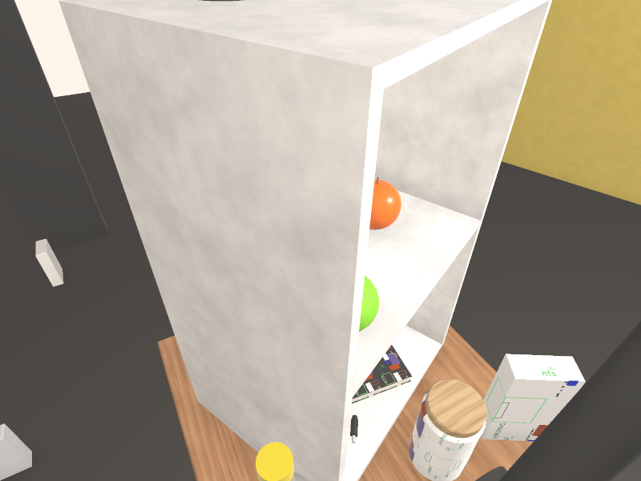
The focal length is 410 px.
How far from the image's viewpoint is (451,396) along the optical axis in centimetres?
53.7

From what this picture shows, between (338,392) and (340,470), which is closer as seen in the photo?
(338,392)

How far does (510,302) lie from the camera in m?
1.969

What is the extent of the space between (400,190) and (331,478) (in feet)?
1.352

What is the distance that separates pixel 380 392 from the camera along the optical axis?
2.253ft

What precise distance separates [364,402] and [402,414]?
65 mm

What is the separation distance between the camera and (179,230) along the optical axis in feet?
1.293

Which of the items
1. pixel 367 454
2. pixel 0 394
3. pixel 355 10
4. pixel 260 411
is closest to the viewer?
pixel 355 10

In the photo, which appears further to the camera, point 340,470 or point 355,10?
point 340,470

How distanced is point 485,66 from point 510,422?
0.499 m

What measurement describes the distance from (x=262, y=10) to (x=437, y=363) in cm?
65.2

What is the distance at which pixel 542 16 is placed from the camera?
0.421 meters

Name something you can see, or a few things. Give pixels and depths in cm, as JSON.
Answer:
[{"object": "box", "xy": [529, 395], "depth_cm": 55.7}, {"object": "plug", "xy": [354, 428], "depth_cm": 62.8}, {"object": "jar", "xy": [447, 430], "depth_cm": 50.5}]

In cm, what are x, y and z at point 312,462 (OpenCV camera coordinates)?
(-0.9, 27.2, 49.9)

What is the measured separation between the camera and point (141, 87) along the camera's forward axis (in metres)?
0.309

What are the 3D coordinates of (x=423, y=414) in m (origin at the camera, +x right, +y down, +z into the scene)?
(0.136, 0.230, 0.538)

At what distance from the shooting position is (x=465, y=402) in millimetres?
530

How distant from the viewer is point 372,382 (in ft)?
2.246
